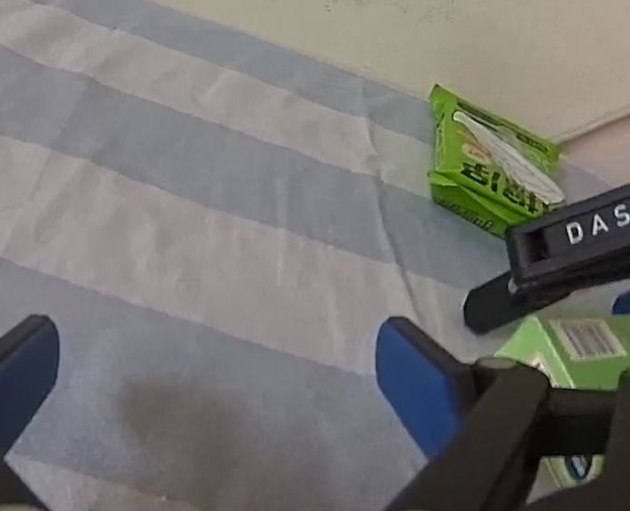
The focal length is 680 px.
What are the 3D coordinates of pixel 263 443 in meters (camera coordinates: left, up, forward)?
(0.013, -0.054, 0.190)

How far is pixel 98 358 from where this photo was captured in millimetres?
185

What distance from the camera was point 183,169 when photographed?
0.868 ft

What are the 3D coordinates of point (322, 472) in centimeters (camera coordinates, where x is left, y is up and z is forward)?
(-0.3, -6.3, 19.1)

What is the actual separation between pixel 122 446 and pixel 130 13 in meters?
0.261

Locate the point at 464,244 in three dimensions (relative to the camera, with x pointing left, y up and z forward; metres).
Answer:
(-0.069, 0.004, 0.310)

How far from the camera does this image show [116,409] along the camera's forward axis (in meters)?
0.176

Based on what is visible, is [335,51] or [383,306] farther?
[335,51]

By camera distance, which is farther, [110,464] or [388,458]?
[388,458]

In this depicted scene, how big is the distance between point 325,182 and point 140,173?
0.283 ft

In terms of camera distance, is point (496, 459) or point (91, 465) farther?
point (91, 465)

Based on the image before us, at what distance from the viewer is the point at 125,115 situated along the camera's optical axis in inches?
10.81

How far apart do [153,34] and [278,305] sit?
18.5cm

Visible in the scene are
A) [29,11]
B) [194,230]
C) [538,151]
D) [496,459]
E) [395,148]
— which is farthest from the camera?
[538,151]

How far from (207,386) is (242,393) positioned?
0.011 metres

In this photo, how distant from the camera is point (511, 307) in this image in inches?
9.56

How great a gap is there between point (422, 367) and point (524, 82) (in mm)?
360

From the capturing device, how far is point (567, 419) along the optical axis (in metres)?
0.095

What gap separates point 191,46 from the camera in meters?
0.345

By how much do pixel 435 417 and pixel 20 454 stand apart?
10.4 cm

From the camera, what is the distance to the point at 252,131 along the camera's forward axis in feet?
1.007

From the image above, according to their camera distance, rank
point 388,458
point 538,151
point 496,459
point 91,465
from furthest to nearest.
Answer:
1. point 538,151
2. point 388,458
3. point 91,465
4. point 496,459

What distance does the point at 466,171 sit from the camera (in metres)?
0.311
